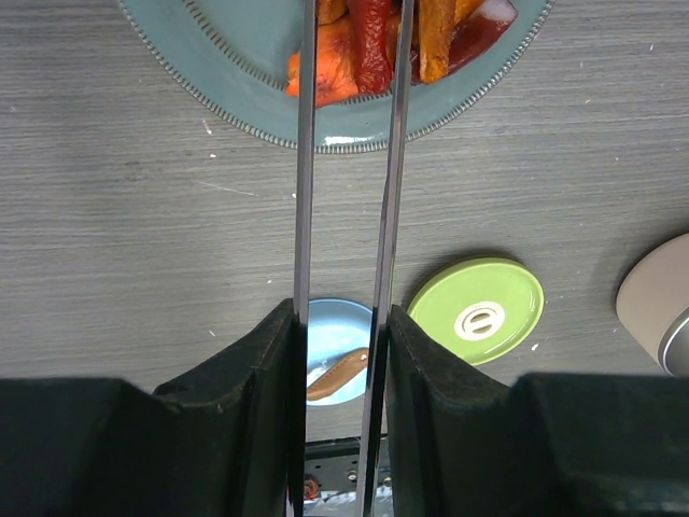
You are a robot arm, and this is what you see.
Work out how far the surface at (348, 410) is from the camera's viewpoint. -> Approx. 16.5 inches.
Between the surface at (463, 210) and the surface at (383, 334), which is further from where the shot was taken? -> The surface at (463, 210).
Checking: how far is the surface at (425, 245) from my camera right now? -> Approx. 12.3 inches.
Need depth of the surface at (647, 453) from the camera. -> Approx. 1.2 inches.
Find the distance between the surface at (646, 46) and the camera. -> Approx. 9.8 inches.
